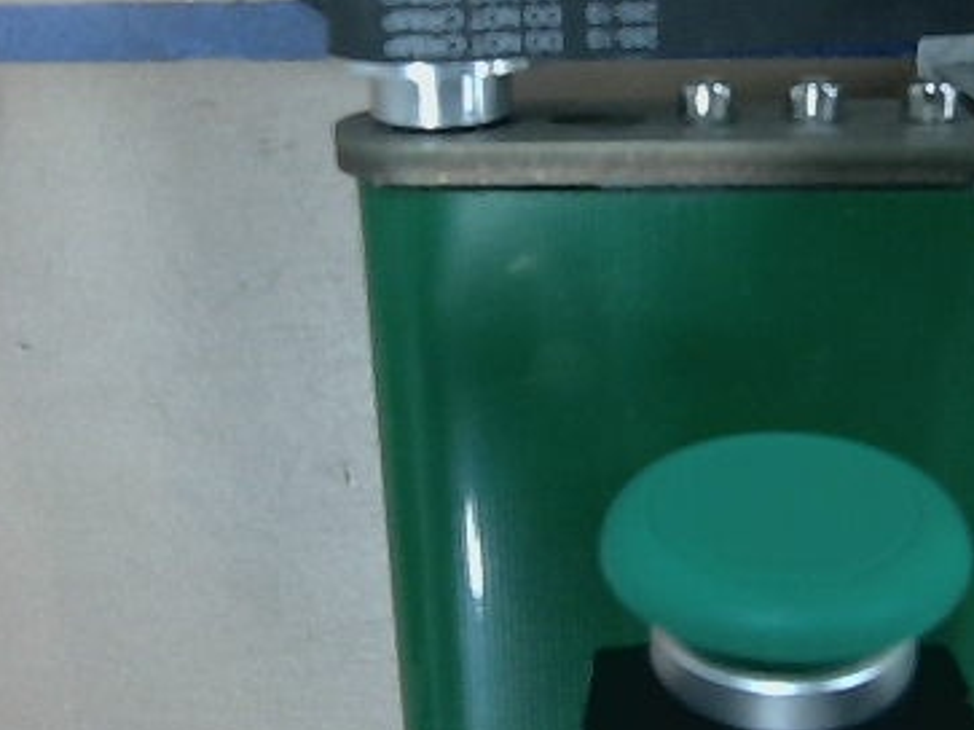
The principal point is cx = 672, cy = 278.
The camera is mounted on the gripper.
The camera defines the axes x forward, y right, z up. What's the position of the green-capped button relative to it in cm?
(14.0, 1.2, -3.0)
